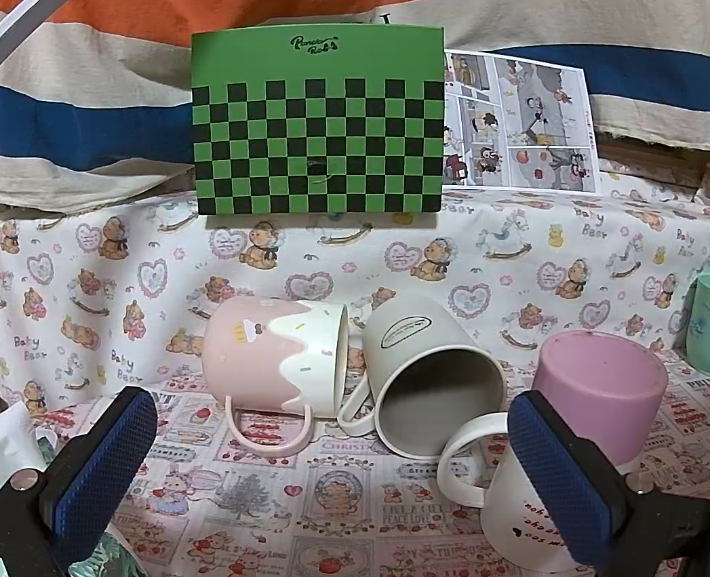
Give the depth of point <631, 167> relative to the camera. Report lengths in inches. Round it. 16 in
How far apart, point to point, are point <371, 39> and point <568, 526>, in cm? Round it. 27 cm
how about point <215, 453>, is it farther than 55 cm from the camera no
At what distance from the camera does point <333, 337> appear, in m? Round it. 0.25 m
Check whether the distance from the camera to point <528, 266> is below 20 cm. no
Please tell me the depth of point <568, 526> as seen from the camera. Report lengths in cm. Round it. 7 cm
